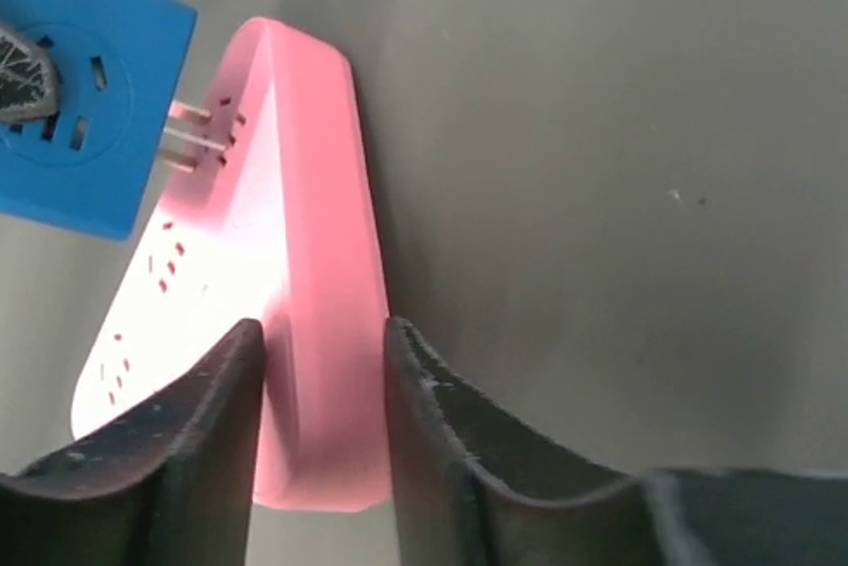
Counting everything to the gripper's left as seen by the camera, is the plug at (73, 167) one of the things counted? Yes
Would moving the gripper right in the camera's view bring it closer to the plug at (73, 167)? No
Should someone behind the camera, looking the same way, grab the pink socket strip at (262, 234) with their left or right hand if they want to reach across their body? Right
